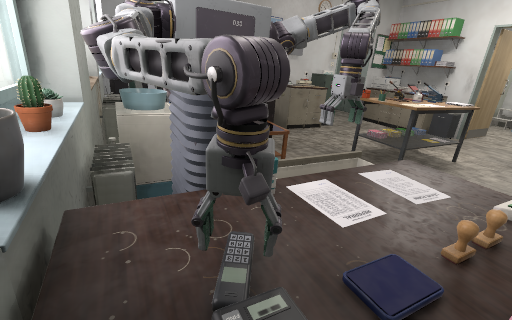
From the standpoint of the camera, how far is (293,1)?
15.807 ft

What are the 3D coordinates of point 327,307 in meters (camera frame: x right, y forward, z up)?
(0.100, 0.366, -0.206)

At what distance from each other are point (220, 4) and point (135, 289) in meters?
0.839

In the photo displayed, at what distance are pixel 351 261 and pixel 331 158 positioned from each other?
74.1cm

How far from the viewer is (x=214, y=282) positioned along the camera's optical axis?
39.3cm

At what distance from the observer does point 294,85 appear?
5004 millimetres

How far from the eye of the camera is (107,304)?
34.5 centimetres

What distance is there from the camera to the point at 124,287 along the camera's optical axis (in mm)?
373

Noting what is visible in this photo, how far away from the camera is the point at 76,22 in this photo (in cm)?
139.0

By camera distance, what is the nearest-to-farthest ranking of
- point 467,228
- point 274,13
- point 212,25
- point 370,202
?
1. point 467,228
2. point 370,202
3. point 212,25
4. point 274,13

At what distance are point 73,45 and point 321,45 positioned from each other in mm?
5065

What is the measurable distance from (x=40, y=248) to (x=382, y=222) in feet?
2.251

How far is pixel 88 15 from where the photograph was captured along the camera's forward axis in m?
2.597

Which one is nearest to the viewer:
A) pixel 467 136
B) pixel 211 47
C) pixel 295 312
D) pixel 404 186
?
pixel 211 47

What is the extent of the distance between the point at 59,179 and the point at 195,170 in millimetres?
383

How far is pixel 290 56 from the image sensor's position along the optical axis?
5.167 metres

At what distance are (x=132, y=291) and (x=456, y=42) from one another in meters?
6.798

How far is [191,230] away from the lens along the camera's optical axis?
1.669ft

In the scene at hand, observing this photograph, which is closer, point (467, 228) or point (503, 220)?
point (467, 228)

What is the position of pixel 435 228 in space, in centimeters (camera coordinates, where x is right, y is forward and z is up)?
(39.8, 58.1, -15.2)

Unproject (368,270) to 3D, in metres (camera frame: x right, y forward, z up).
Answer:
(0.180, 0.420, -0.177)

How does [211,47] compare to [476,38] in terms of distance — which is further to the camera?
[476,38]
